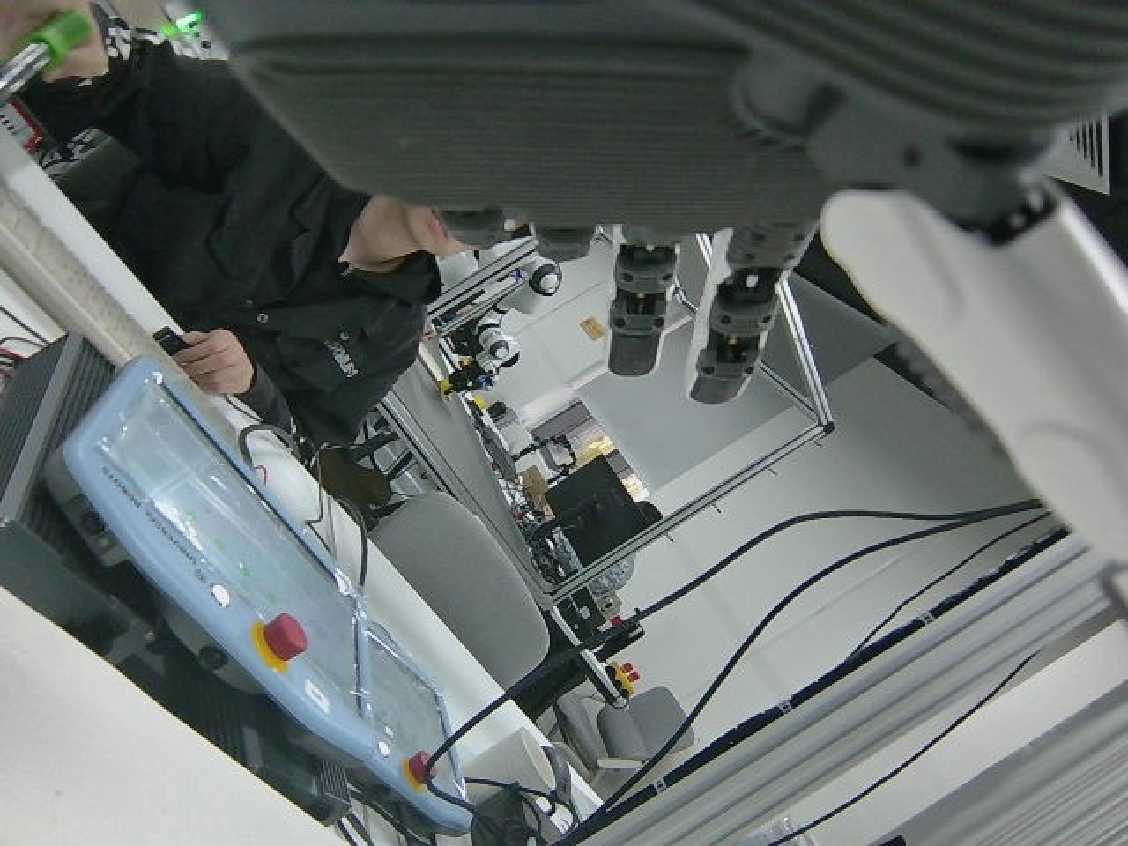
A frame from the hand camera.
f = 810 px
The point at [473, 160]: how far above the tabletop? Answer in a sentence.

Its height is 27.0 cm.

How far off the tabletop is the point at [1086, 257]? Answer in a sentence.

It's 31.3 cm up.

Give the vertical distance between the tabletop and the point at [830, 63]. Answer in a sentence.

Its height is 29.9 cm.

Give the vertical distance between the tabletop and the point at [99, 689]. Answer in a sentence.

It's 0.0 cm up.

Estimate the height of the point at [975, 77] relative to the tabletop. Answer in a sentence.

It's 30.7 cm up.

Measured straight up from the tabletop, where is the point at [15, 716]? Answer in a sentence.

Its height is 0.0 cm.

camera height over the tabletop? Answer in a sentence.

The camera is at 26.7 cm.

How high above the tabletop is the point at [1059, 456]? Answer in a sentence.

Its height is 30.5 cm.

